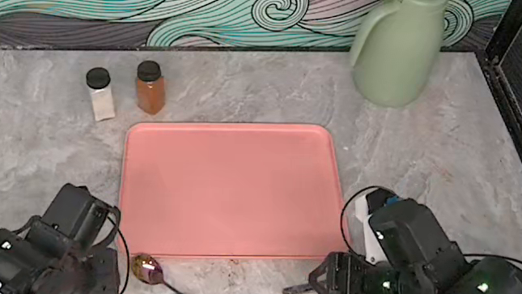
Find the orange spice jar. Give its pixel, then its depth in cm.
(150, 83), 106.9 cm
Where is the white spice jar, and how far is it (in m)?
(98, 78), 1.059 m
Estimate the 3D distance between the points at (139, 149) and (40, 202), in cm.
19.6
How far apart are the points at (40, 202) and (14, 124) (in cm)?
18.5
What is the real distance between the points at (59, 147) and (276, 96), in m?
0.427
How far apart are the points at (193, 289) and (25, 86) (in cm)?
53.6
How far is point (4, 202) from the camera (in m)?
1.002
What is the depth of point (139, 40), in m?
1.259
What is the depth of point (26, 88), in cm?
117.2
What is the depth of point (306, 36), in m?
1.256
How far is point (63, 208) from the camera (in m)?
0.632
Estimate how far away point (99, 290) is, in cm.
71.5
